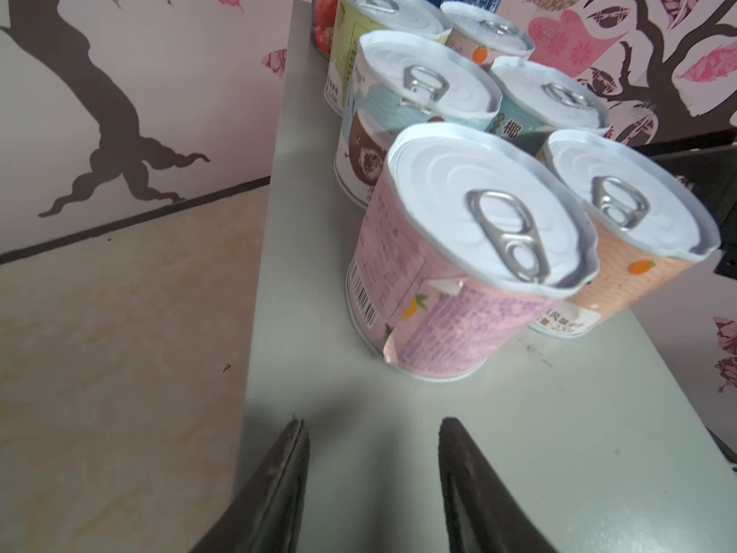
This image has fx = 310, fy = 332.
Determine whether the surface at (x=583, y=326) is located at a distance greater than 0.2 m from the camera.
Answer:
no
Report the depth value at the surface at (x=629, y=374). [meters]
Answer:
0.155 m
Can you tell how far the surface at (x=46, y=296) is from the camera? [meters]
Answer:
0.429 m
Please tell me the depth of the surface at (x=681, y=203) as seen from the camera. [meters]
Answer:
0.136 m
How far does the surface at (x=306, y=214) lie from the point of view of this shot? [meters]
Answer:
0.158 m
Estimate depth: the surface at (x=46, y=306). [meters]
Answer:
0.422 m
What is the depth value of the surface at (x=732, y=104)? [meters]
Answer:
0.413 m
